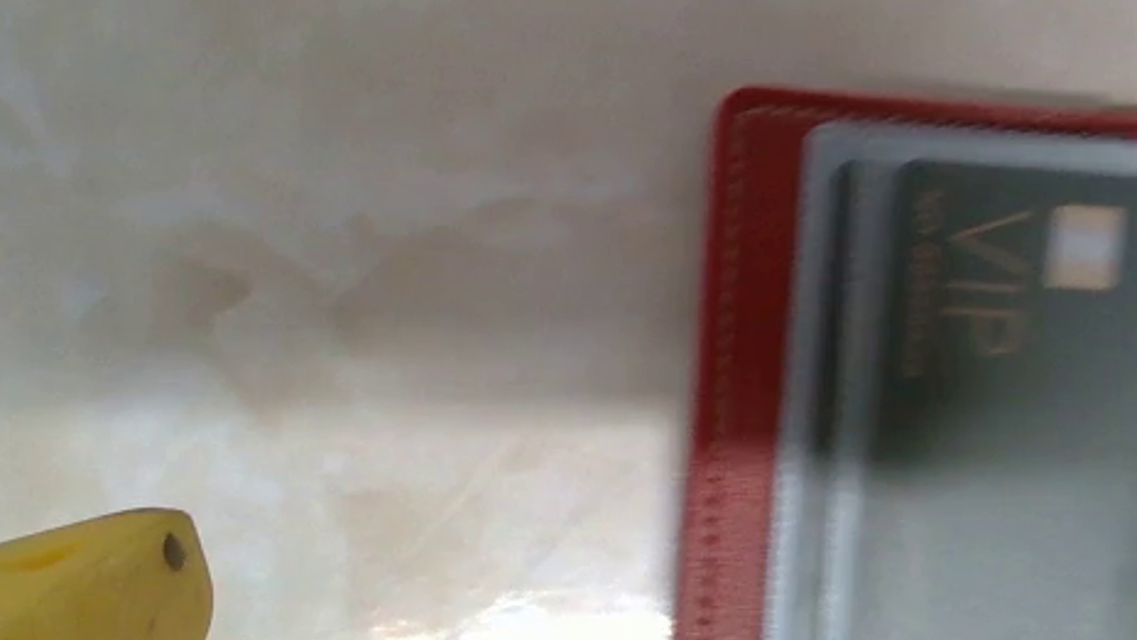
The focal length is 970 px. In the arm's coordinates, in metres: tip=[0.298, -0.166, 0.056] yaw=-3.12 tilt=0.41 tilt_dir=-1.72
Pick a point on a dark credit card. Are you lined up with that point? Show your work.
Dark credit card: at (1062, 454)
Going straight down, the gripper lands at: (659, 436)
Error right in the image ≈ 0.057 m
Error up in the image ≈ -0.002 m
Image right, in the arm's axes = (cos(yaw), sin(yaw)) = (cos(-3.12), sin(-3.12)) = (-1.000, -0.022)
Image up, in the arm's axes = (-sin(yaw), cos(yaw)) = (0.022, -1.000)
Move = error right × image right + error up × image up = 0.057 × (-1.000, -0.022) + (-0.002) × (0.022, -1.000) = (-0.057, 0.001) m
Goal = tip + move = (0.298, -0.166) + (-0.057, 0.001) = (0.241, -0.165) m
Distance to move = √((-0.057)² + 0.001²) = 0.057 m
Lined up (within 0.02 m)? 0.057 ≥ 0.02, so no
